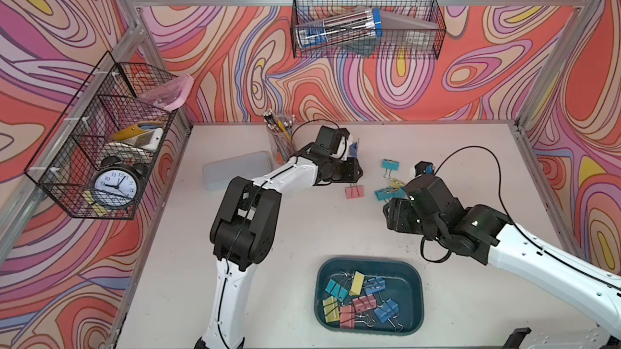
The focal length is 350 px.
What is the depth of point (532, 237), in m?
0.51
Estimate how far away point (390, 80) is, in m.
1.14
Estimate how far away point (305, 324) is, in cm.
81.3
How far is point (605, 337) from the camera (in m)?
0.49
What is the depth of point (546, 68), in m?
1.09
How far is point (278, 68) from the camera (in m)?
1.10
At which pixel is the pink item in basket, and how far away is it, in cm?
(169, 95), 78.4 cm
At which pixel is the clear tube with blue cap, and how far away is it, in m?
(365, 24), 0.797 m
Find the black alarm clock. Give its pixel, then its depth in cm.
(116, 185), 68.9 cm
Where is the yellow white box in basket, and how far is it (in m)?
(147, 134), 0.759 m
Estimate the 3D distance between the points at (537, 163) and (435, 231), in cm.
77.0
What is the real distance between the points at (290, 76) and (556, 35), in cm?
79.4
